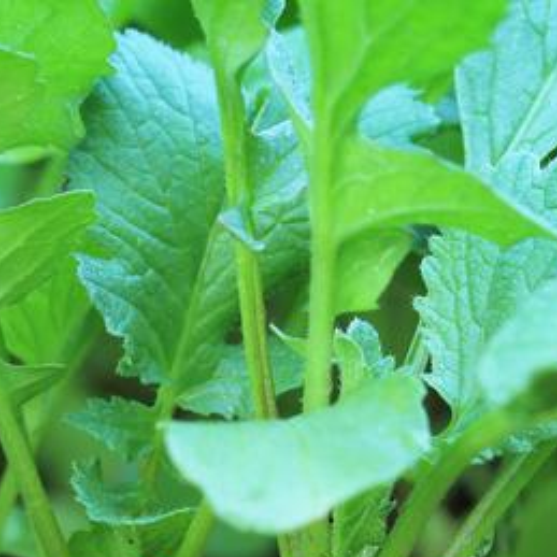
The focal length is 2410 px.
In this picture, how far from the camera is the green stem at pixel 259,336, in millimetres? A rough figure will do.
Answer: ~363 mm.
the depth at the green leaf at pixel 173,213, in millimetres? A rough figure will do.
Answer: ~386 mm.
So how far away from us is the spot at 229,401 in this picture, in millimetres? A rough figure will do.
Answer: ~384 mm.
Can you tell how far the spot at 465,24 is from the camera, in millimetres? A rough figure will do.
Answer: ~328 mm.
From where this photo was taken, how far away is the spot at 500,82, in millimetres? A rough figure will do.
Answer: ~399 mm.
